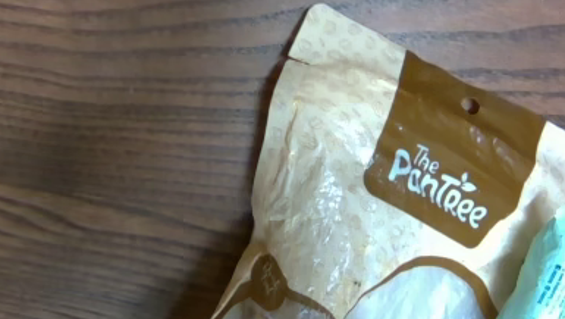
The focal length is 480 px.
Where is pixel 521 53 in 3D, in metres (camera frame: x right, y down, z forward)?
(0.099, -0.044, 0.212)

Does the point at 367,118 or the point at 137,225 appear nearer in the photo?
the point at 367,118

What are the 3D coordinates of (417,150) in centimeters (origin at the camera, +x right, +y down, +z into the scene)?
(5.1, -0.3, 18.9)

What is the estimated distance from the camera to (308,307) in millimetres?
176

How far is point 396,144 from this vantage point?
0.186 m

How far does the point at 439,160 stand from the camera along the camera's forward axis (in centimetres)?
19.2

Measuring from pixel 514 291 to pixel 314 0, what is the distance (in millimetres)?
145

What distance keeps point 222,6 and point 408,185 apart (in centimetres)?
10.3

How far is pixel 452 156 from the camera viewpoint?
194 mm

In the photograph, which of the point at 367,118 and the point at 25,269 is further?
the point at 25,269

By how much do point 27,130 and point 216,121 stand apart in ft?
0.269

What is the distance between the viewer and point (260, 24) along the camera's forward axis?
0.655 ft

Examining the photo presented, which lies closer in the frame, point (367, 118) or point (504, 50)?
point (367, 118)

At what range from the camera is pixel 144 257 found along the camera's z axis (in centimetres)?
20.9

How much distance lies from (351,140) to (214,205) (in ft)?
0.221

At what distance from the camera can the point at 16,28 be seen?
190 millimetres

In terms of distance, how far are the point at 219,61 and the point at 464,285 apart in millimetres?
141

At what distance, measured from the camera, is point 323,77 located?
0.186 m

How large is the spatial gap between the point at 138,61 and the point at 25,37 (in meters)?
0.048

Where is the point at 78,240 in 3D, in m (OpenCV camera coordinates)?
(-0.092, 0.036, 0.204)

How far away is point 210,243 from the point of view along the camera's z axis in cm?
21.1
